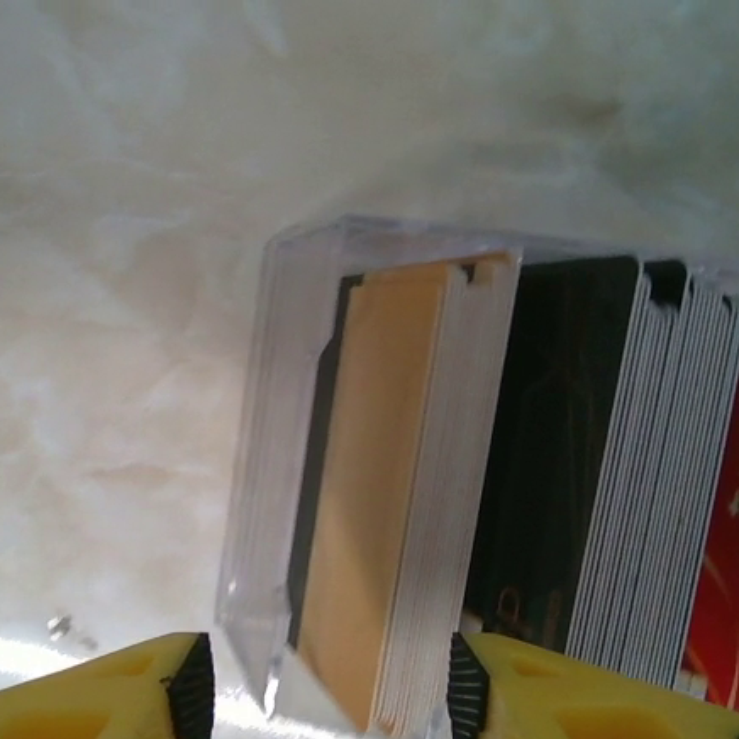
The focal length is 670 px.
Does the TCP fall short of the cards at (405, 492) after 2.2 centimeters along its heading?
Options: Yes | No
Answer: Yes
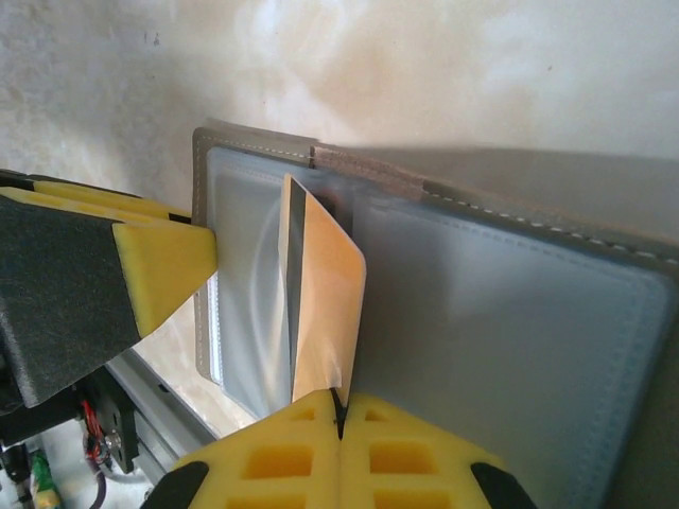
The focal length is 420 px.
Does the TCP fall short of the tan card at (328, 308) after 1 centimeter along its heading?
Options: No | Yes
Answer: Yes
